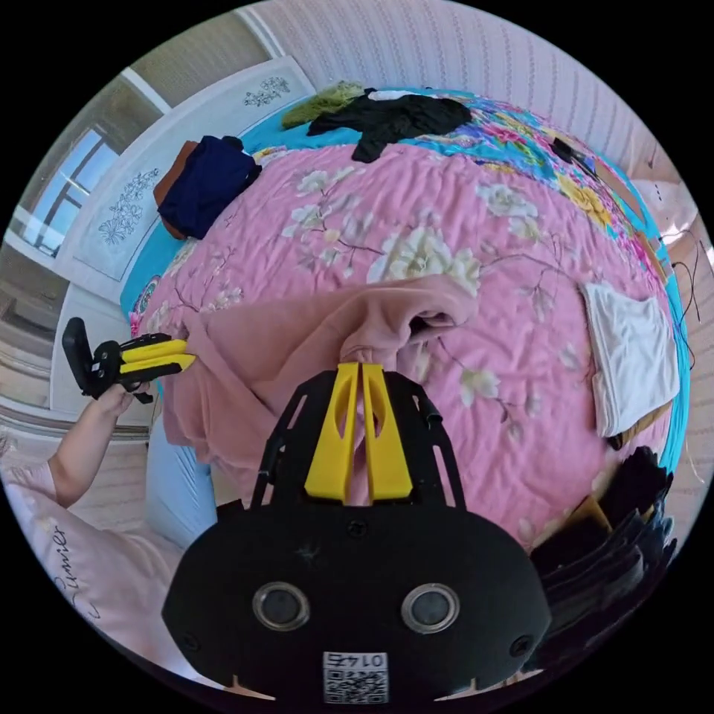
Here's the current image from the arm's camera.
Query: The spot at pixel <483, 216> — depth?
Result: Roughly 25 cm
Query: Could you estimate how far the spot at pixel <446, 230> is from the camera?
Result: Roughly 26 cm
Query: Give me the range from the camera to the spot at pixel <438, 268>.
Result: Roughly 26 cm
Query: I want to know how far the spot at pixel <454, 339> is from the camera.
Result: Roughly 23 cm
